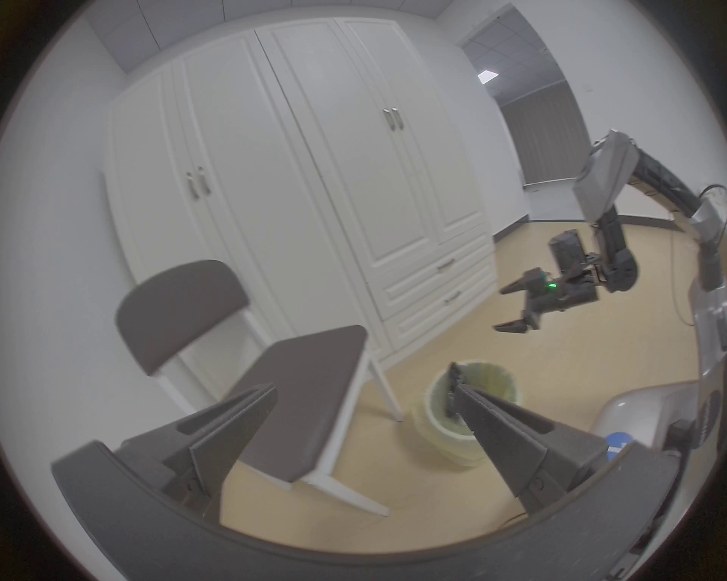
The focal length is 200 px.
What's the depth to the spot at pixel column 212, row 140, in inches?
18.5 inches

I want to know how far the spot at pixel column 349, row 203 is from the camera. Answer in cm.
69.0 centimetres

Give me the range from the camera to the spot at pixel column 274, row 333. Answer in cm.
69.1 centimetres

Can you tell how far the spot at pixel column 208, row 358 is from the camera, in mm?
610 millimetres

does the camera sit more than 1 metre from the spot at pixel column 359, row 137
no

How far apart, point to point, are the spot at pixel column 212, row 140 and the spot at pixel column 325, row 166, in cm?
42.8 centimetres

